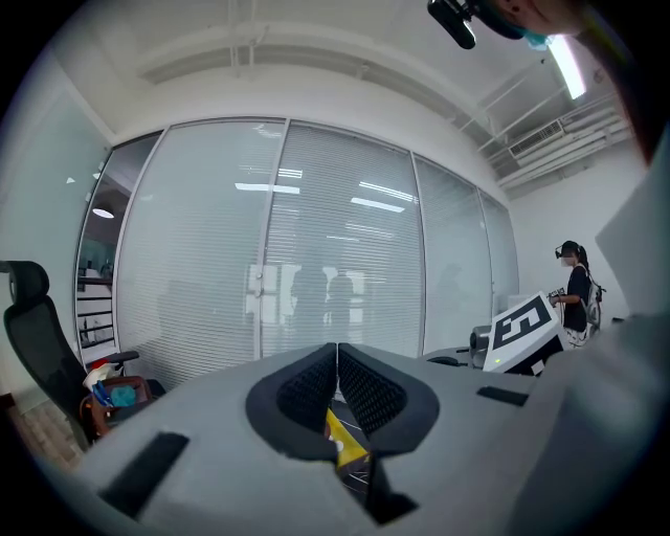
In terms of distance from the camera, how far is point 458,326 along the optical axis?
111.1 centimetres

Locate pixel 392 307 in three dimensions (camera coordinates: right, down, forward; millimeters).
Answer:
(364, 266, 968)

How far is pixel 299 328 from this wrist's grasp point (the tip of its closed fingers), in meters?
0.785

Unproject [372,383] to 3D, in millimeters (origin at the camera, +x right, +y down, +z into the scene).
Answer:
(18, 59, 68)

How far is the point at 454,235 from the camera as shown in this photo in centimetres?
120.6

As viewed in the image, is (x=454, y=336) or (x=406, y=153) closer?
(x=454, y=336)

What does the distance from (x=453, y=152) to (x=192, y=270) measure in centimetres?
277.9

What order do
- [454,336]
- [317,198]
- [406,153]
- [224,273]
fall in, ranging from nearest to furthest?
1. [224,273]
2. [317,198]
3. [454,336]
4. [406,153]

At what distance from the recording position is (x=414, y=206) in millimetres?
1118

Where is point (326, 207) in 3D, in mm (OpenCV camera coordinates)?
(-58, -358, 931)

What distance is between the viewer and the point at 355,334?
88.6cm

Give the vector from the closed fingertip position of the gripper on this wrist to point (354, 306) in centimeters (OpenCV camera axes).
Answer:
(10.2, 18.2, 79.4)

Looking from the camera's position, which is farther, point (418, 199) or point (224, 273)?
point (418, 199)

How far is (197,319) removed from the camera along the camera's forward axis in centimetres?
66.8

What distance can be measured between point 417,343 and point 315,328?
0.745 m

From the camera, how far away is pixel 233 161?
2.643 feet

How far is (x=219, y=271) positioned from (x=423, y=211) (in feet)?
4.734

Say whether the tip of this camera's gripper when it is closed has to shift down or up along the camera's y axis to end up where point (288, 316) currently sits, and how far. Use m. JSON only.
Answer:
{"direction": "down", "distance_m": 0.218}

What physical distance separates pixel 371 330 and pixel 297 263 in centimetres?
59.3

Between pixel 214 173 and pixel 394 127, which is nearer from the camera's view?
pixel 214 173

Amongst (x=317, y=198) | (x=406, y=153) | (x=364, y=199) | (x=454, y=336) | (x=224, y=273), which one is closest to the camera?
(x=224, y=273)

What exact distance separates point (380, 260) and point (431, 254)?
0.463m

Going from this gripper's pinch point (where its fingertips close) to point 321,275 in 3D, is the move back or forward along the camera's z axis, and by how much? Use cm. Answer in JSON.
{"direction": "forward", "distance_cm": 76.7}

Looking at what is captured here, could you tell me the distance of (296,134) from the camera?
94.5cm

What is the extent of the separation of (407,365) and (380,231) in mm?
1015

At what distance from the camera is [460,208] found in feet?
4.222

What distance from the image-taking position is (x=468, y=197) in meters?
1.370
